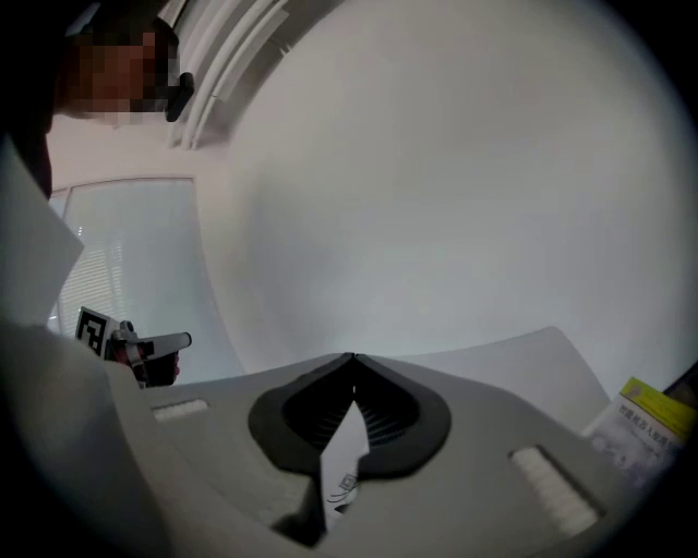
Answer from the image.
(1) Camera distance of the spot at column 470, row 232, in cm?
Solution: 31.5
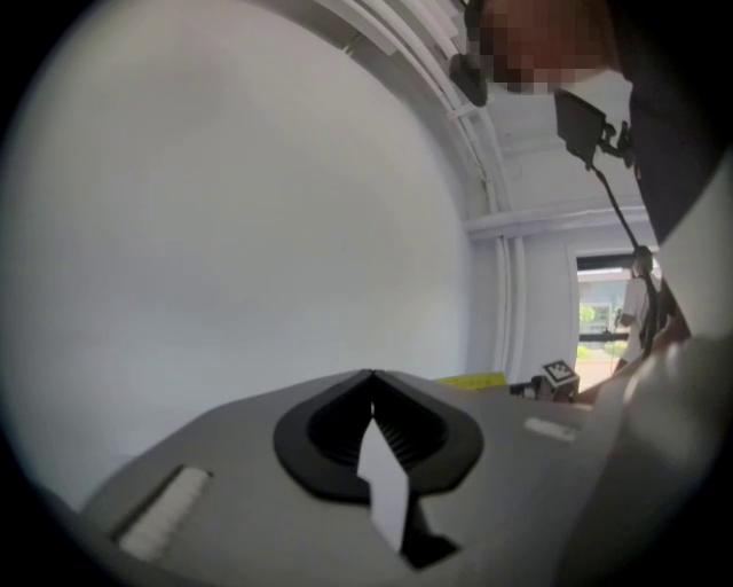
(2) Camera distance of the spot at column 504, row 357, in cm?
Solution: 119.3
